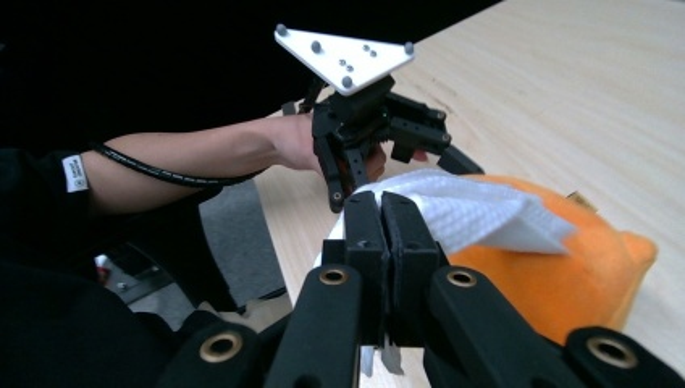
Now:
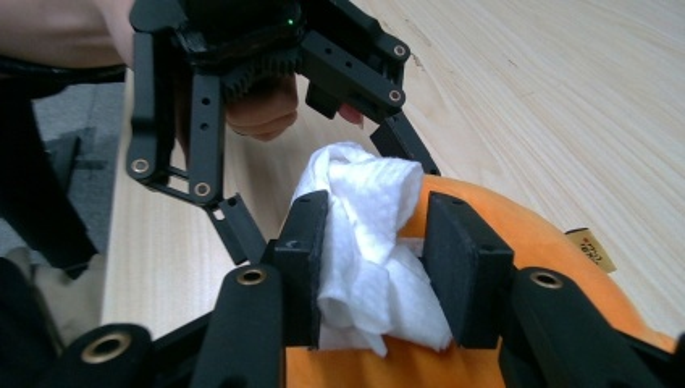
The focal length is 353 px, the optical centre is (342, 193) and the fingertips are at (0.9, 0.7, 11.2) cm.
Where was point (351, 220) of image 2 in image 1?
[428, 218]
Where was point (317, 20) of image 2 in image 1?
[395, 111]
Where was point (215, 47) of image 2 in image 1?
[355, 135]
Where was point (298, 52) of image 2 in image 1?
[389, 129]
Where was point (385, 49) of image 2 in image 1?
[432, 116]
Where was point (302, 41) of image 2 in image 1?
[391, 123]
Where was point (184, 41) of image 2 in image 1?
[341, 135]
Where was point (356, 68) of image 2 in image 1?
[421, 129]
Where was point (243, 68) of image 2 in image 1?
[365, 142]
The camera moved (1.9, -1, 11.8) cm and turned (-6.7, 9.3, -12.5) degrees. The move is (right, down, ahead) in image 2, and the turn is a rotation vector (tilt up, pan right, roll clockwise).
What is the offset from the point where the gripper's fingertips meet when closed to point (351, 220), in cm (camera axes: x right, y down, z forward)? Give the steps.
In image 1: (428, 218)
Lens distortion: small
Corrected for the turn = (428, 218) rotated by (6.7, -9.3, 12.5) degrees = (367, 188)
Parallax in y = 188 − 220 = -32 px
Pixels from centre = 188 − 193 = -5 px
Depth = (focal length × move down − pixels from centre × move ahead) ÷ parallax = (353 × (-1) − (-5) × 11.8) ÷ (-32) = (-353 − (-59)) ÷ (-32) = -294 ÷ (-32) = 9.2 cm
Right of the camera = (x − centre x) × depth ÷ focal length = (351 − 342) × 9.2 ÷ 353 = 0.2 cm
Down from the camera = (y − centre y) × depth ÷ focal length = (220 − 193) × 9.2 ÷ 353 = 0.7 cm
Offset = (right, down, depth) − fingertips = (0.2, 0.7, 9.2) − (0.9, 0.7, 11.2) = (-0.7, 0.0, -2.0) cm
Between the fingers? yes
